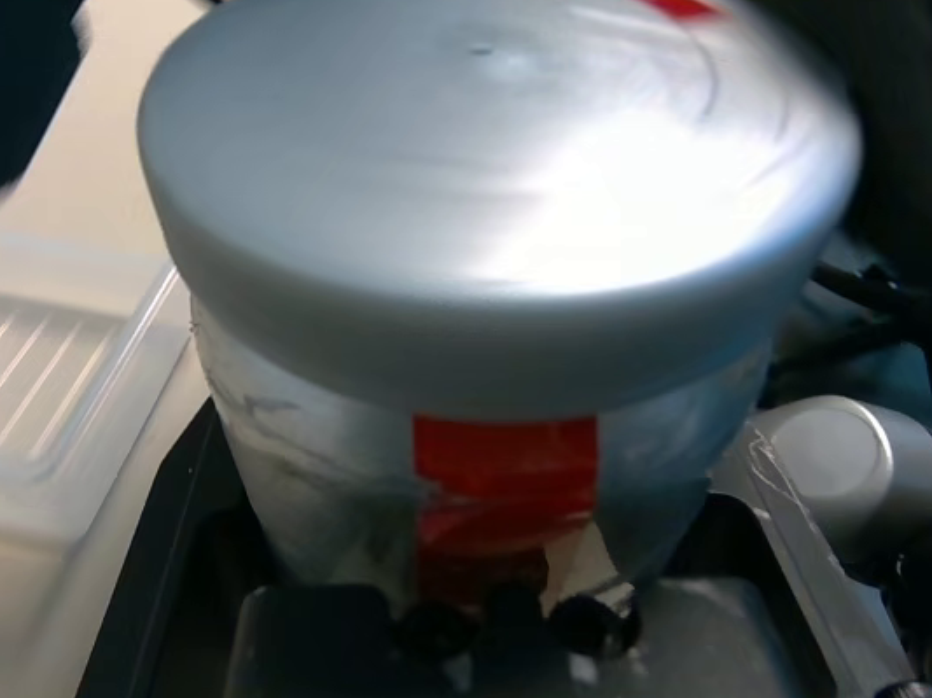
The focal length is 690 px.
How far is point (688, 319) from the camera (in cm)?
5.2
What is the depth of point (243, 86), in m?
0.065
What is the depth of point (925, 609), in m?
0.332
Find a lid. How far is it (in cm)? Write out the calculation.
Position in the image: (507, 179)
Opposite edges: (145, 159), (846, 199)
Apparent size = sqrt((846 - 145)**2 + (199 - 159)**2) = 702 px
True size ~ 5.9 cm
Distance = focal length * true size / apparent size = 690 * 5.9 / 702 = 5.8 cm
